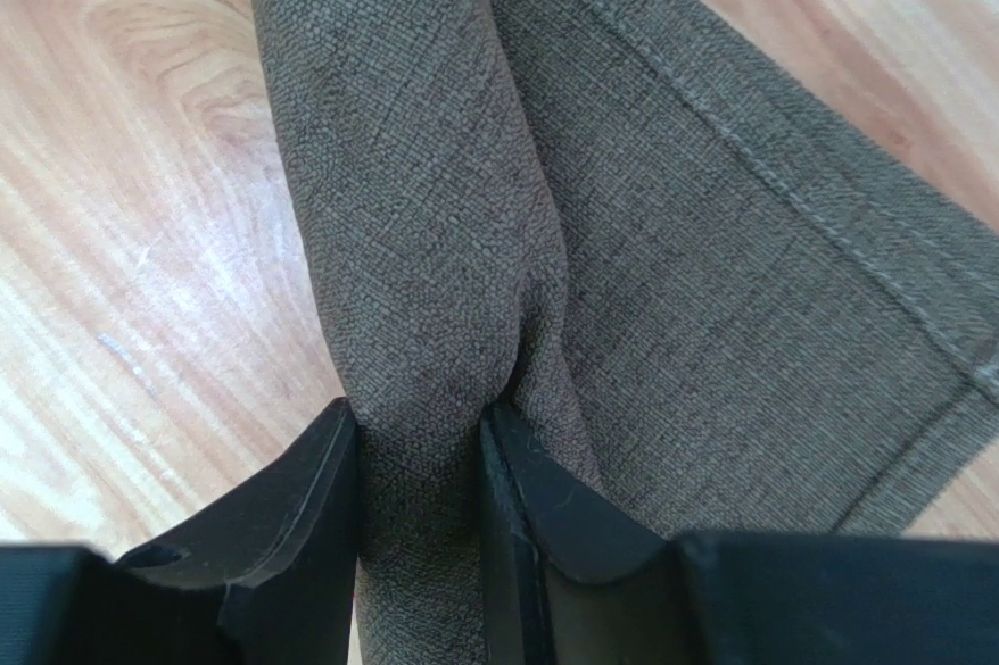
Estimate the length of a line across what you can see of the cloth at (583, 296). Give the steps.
Real size ≈ 12.7 cm
Edges: (327, 341), (984, 227)
Apparent size = √((984 - 327)² + (341 - 227)²) = 667 px
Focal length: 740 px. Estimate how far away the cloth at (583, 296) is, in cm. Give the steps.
Depth = focal length · real size / apparent size = 740 · 12.7 / 667 = 14.1 cm
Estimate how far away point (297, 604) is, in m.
0.075
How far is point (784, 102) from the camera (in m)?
0.140
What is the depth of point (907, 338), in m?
0.145
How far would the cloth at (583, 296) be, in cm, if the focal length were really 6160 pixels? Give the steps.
Depth = focal length · real size / apparent size = 6160 · 12.7 / 667 = 117.3 cm
